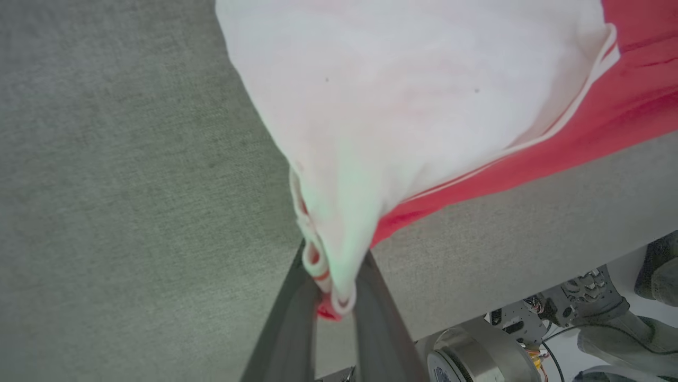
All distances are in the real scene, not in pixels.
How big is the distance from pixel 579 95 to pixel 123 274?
26.8 centimetres

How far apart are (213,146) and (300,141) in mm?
44

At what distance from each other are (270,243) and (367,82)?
95mm

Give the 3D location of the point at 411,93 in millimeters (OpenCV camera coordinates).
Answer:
(33, -42, 119)

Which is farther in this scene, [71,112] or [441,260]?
[441,260]

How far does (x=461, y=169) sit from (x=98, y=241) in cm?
18.7

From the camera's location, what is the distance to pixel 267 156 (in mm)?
128

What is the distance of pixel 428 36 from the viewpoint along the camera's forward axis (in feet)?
0.38

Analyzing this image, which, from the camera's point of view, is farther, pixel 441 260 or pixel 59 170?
pixel 441 260

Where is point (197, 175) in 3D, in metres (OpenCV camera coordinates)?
(-0.068, -0.005, 0.125)

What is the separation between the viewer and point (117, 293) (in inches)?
5.31

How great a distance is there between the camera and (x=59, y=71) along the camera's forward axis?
0.350 ft

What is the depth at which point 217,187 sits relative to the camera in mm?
128

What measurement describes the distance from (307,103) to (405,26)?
0.05 metres

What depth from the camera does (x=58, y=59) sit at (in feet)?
0.35

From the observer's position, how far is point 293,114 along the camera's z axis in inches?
4.45

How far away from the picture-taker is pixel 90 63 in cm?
10.8

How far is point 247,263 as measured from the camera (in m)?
0.14

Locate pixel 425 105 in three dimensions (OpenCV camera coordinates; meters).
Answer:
(0.040, -0.037, 0.122)

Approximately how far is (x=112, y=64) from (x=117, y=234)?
0.262 feet
